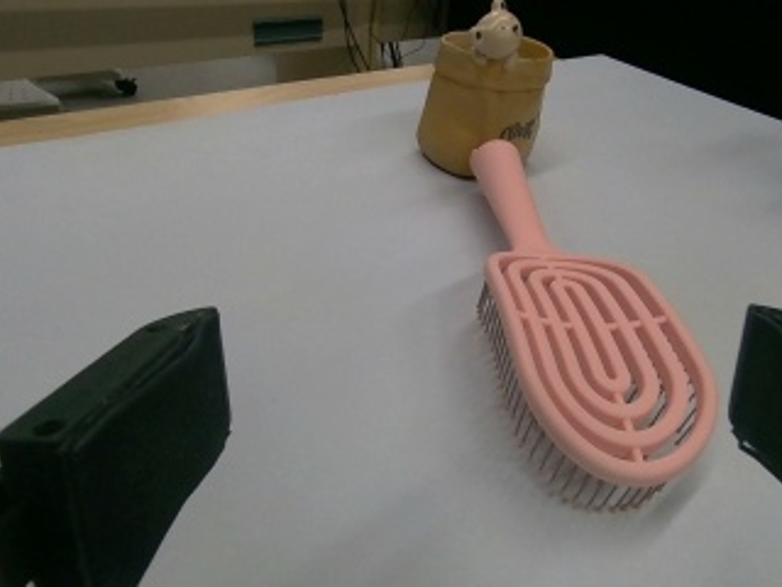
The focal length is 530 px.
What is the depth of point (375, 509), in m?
0.170
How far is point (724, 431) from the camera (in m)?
0.212
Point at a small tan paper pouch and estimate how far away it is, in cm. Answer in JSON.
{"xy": [485, 101], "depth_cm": 32.9}
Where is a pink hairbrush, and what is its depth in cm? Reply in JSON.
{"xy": [590, 355], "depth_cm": 19.1}
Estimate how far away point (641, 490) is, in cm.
18.0
